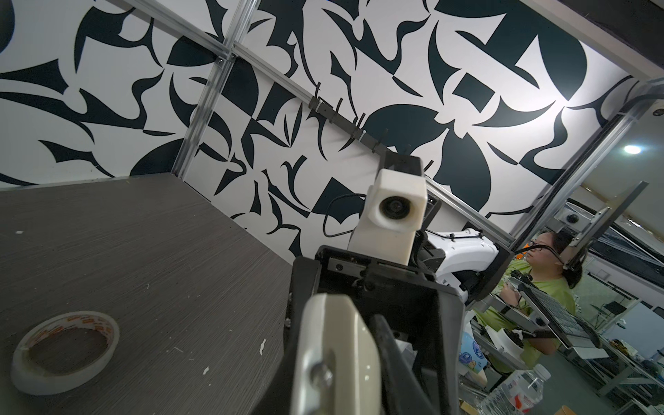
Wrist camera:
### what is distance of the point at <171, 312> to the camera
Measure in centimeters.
about 43.1 cm

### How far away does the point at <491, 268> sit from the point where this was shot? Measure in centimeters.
about 43.0 cm

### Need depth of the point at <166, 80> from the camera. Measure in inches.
about 24.9 in

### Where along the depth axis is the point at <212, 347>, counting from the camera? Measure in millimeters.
about 424 mm

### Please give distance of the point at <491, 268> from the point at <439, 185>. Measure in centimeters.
about 29.6 cm

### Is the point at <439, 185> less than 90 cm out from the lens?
yes

